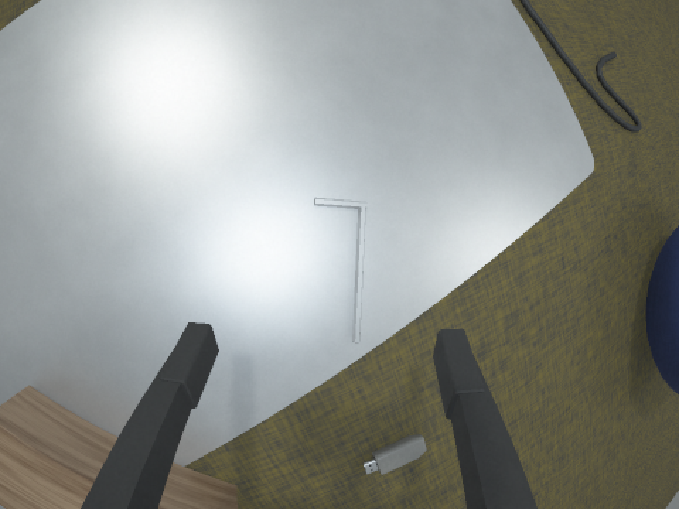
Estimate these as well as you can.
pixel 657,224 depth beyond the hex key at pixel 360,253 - 8.3cm
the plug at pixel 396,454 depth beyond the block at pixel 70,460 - 6.8cm
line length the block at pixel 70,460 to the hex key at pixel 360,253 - 16.4cm
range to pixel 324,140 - 16.2cm
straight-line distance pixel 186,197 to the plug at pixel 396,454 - 16.8cm
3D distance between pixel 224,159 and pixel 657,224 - 37.7cm
